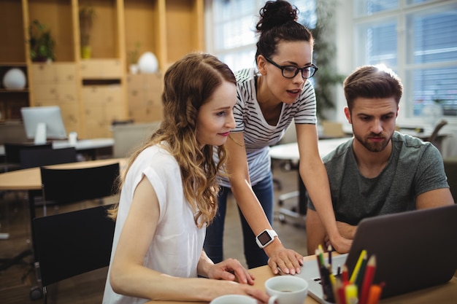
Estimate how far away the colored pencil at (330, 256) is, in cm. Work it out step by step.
Edge pixels: (330, 244), (329, 265)
Physical size across the view: about 4.4 cm
Size in the image = sqrt((330 - 329)^2 + (265 - 244)^2) = 21 px
Focal length: about 420 px
Distance = focal length * physical size / size in the image = 420 * 4.4 / 21 = 88.0 cm
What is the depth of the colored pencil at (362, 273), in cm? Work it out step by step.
Edge pixels: (367, 252), (358, 292)
Physical size across the view: about 6.8 cm
Size in the image = sqrt((367 - 358)^2 + (292 - 252)^2) = 41 px
Distance = focal length * physical size / size in the image = 420 * 6.8 / 41 = 69.7 cm
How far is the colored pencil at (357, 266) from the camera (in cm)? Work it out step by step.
Edge pixels: (366, 250), (351, 283)
Physical size across the view: about 6.4 cm
Size in the image = sqrt((366 - 351)^2 + (283 - 250)^2) = 36 px
Distance = focal length * physical size / size in the image = 420 * 6.4 / 36 = 74.7 cm
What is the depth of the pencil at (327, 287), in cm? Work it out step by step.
Edge pixels: (323, 265), (330, 302)
Physical size across the view: about 7.3 cm
Size in the image = sqrt((330 - 323)^2 + (302 - 265)^2) = 38 px
Distance = focal length * physical size / size in the image = 420 * 7.3 / 38 = 80.7 cm
